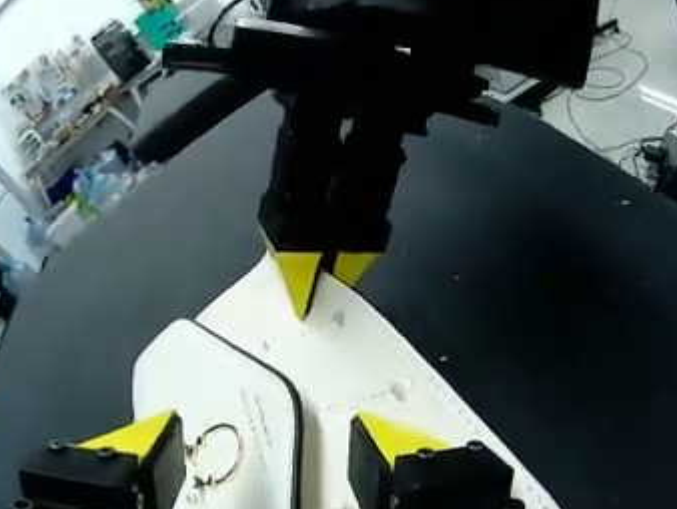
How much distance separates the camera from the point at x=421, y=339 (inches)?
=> ~8.0 inches
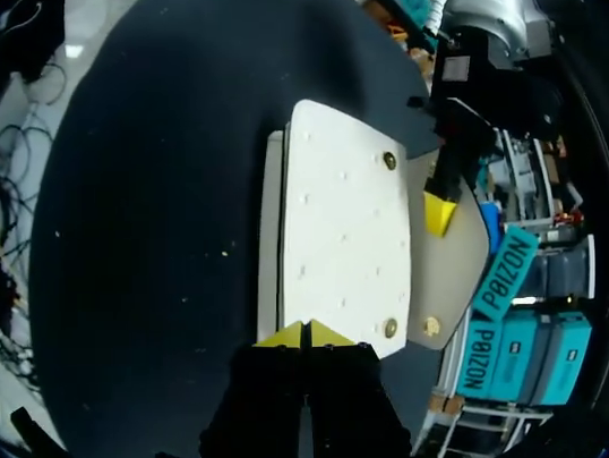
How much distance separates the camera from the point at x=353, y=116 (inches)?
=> ~11.5 inches
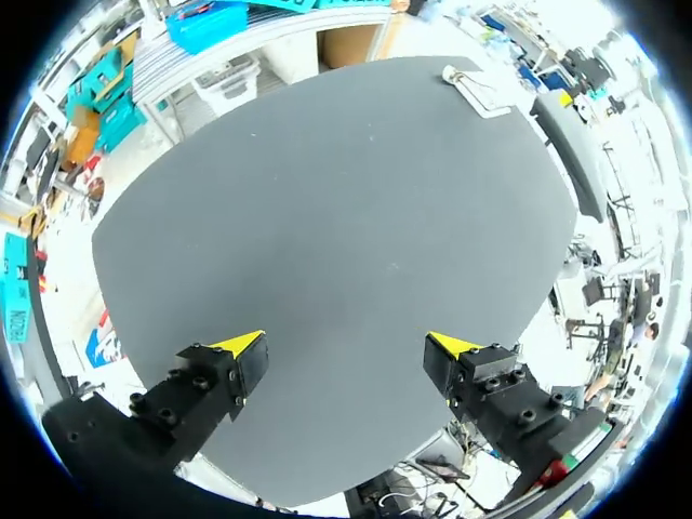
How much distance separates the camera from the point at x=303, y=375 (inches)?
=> ~11.3 inches
